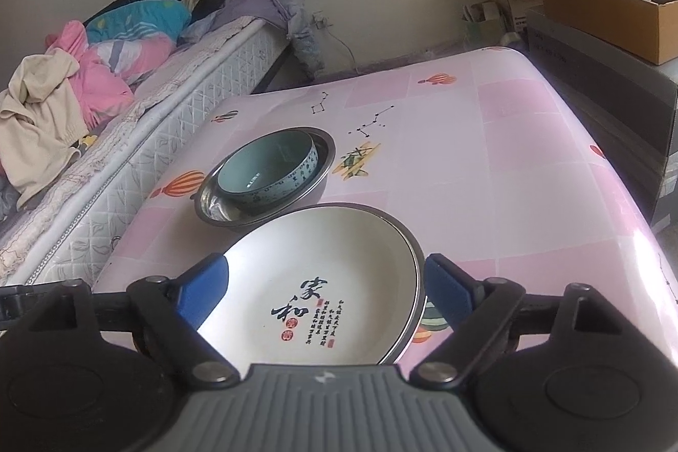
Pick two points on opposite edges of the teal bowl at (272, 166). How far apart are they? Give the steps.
Actual span ≈ 11.3 cm
Opposite edges: (221, 192), (315, 146)
Span in the image = √((315 - 221)² + (192 - 146)²) = 105 px
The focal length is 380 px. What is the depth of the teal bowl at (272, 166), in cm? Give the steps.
Distance = focal length · actual span / span in the image = 380 · 11.3 / 105 = 40.9 cm
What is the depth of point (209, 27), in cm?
152.9
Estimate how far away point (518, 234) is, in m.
0.282
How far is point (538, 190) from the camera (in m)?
0.309
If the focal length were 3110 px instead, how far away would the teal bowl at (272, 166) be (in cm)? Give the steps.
Distance = focal length · actual span / span in the image = 3110 · 11.3 / 105 = 334.7 cm
